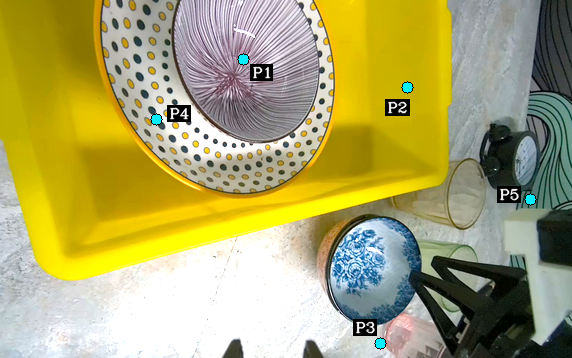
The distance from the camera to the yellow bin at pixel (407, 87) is 0.318 m.
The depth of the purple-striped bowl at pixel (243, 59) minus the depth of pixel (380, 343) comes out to -0.168 m.
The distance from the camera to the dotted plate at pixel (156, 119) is 0.206 m.
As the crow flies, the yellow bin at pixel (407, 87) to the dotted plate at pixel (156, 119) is 0.274 m.
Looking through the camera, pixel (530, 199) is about 0.622 m away.
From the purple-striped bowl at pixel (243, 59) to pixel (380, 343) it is 0.427 m.
